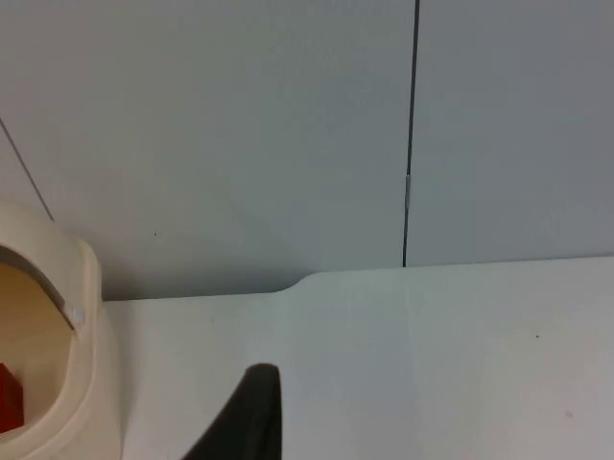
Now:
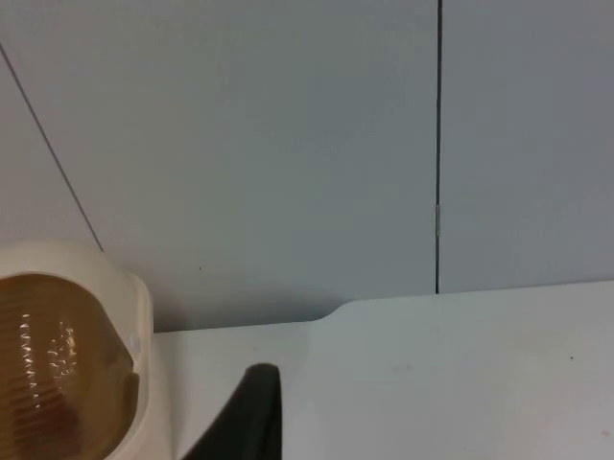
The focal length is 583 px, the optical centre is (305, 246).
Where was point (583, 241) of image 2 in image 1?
[553, 218]
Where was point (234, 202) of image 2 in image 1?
[193, 165]
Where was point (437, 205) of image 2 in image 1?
[408, 176]
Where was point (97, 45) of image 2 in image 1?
out of view
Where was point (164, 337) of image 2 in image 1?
[114, 306]
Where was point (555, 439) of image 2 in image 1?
[517, 419]
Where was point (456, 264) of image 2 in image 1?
[423, 238]
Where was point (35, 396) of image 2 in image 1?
out of view
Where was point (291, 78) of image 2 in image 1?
[256, 30]
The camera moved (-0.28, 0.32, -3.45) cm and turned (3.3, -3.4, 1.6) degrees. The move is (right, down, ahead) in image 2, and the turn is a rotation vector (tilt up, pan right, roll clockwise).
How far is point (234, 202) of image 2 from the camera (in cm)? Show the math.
In image 1: (193, 165)
Lens distortion: small
Without the rotation = (193, 165) rotated by (-3.3, 3.4, -1.6) degrees = (227, 202)
Disparity in x = 227 - 234 = -7 px, too small to triangulate
Depth by eye ~ 66.1 cm
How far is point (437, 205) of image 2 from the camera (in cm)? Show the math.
In image 1: (408, 176)
Lens distortion: small
Without the rotation = (408, 176) rotated by (-3.3, 3.4, -1.6) degrees = (442, 206)
Disparity in x = 442 - 437 = 5 px, too small to triangulate
Depth by eye ~ 65.6 cm
